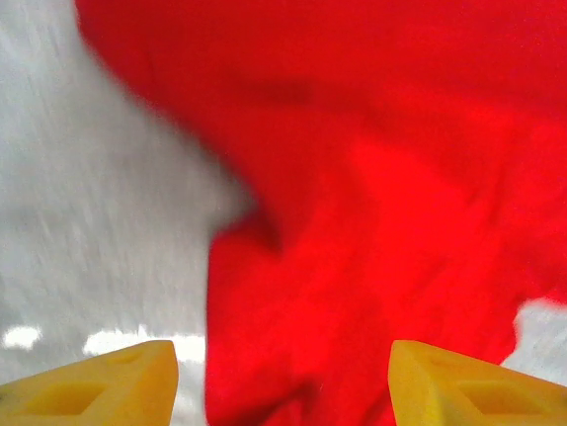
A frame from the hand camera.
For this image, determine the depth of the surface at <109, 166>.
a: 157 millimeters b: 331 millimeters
a
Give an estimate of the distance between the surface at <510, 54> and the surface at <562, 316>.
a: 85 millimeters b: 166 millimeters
b
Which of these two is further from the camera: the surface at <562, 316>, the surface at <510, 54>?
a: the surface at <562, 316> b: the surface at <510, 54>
a
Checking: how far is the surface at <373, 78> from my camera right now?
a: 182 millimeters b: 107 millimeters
a
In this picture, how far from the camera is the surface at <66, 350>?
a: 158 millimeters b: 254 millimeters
a
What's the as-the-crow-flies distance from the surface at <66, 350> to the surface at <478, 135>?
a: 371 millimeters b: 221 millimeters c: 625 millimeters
b
